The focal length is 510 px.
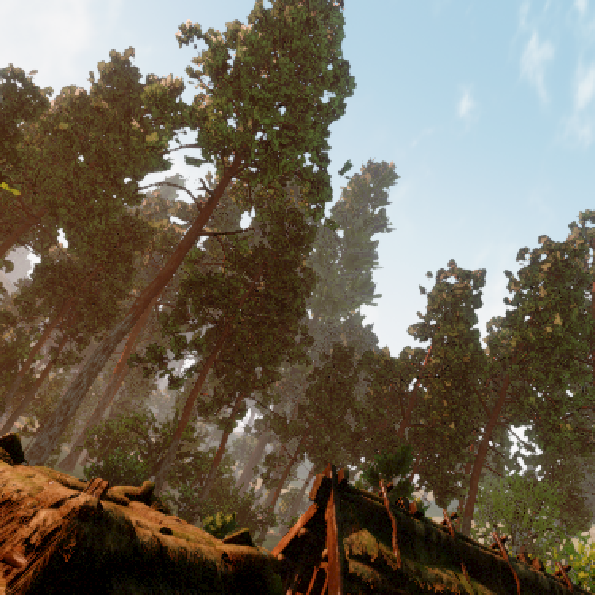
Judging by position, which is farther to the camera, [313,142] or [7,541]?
[313,142]

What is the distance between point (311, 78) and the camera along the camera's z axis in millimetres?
47012

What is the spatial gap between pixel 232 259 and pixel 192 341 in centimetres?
960

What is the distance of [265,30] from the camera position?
4794cm

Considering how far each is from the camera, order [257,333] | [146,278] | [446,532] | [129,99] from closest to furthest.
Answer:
[446,532]
[257,333]
[129,99]
[146,278]

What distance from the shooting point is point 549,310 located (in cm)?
4955

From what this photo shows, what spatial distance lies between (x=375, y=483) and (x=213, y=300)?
19464 millimetres

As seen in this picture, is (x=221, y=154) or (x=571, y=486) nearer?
(x=221, y=154)

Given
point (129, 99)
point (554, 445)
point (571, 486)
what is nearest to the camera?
point (554, 445)

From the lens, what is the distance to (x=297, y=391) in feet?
234

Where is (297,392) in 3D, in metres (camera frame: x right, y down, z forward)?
(0.20, 13.19, 72.03)

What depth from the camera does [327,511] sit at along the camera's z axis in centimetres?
1104

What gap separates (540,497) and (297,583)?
43971 mm

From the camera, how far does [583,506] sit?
57.6 m

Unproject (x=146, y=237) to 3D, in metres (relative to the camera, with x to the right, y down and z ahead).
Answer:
(-15.15, -6.28, 52.75)

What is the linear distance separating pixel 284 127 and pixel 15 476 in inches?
1729

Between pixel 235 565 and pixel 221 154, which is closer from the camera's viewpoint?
pixel 235 565

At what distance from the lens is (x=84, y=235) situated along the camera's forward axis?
44621 millimetres

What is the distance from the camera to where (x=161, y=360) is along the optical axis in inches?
1545

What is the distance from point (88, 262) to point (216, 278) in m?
17.1

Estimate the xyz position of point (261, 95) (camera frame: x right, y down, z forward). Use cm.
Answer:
(-298, -1711, 4266)

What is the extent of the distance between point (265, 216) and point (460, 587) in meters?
44.8

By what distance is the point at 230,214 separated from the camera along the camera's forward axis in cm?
6834
